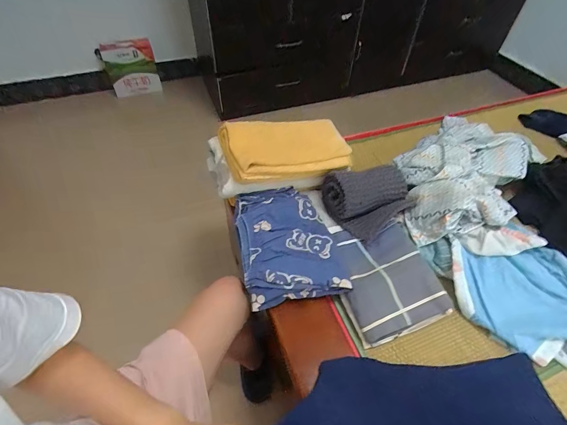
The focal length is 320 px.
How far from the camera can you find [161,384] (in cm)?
49.9

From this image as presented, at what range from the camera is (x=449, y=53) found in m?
2.149

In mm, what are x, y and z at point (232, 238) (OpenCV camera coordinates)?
(-213, 109, 1362)

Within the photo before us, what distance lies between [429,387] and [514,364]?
0.195 metres

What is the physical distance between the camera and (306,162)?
0.751 meters

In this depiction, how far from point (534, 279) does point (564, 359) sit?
0.516ft

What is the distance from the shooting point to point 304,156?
744 millimetres

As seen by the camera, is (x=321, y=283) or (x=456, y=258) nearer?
(x=321, y=283)

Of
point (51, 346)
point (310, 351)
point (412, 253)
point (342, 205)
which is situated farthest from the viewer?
point (342, 205)

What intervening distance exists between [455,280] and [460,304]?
51 mm

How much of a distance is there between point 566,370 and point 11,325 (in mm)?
862

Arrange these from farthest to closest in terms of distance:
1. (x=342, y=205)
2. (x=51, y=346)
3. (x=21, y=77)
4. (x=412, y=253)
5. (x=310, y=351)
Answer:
1. (x=21, y=77)
2. (x=342, y=205)
3. (x=412, y=253)
4. (x=310, y=351)
5. (x=51, y=346)

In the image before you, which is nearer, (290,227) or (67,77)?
(290,227)

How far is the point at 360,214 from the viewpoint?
2.553 feet

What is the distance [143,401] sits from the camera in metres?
0.379

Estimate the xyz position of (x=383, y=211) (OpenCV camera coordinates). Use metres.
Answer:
(0.235, -0.002, 0.761)

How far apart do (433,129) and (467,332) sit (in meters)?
0.690

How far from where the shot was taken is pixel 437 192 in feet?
2.432

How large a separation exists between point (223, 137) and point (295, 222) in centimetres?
25.1

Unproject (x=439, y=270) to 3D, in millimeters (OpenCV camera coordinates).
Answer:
(345, 127, 715)

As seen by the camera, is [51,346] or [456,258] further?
[456,258]

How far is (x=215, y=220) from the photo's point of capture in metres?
1.384

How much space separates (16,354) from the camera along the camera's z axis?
11.02 inches
